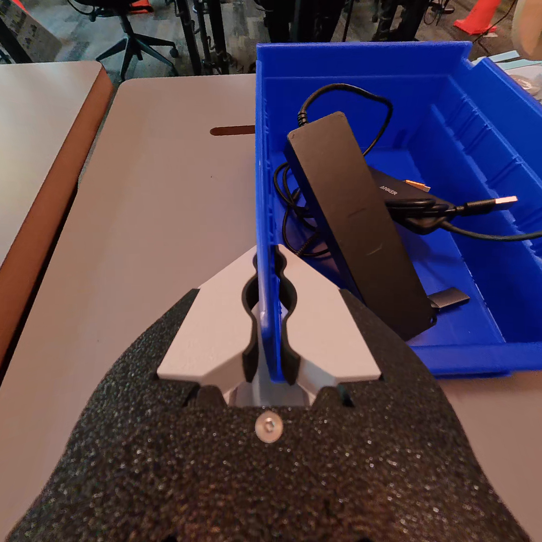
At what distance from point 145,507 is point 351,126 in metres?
0.346

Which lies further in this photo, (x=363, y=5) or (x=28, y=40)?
(x=363, y=5)

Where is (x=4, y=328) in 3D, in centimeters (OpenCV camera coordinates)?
(-22.0, 4.7, 18.8)

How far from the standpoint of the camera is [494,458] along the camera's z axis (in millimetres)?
154

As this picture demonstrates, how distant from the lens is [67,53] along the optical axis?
2044 mm

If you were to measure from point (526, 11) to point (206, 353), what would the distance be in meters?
0.421

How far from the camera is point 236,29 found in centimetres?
231.8

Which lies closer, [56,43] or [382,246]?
[382,246]

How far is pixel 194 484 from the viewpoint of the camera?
42mm

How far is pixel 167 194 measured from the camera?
0.876ft

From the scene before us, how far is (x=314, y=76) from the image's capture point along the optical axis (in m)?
0.240

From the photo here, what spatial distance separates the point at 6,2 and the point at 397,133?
254.7 centimetres

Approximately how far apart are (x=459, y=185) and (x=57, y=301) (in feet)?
1.306

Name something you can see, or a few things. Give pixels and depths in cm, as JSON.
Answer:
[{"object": "blue bin", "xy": [352, 61], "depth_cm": 23.2}, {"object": "long black hub", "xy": [352, 211], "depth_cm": 16.1}]

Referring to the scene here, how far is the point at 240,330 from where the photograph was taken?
0.078 m

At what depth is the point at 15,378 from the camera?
0.571 ft

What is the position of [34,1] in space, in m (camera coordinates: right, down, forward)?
(-2.731, -3.116, 2.630)

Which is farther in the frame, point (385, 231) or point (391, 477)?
point (385, 231)
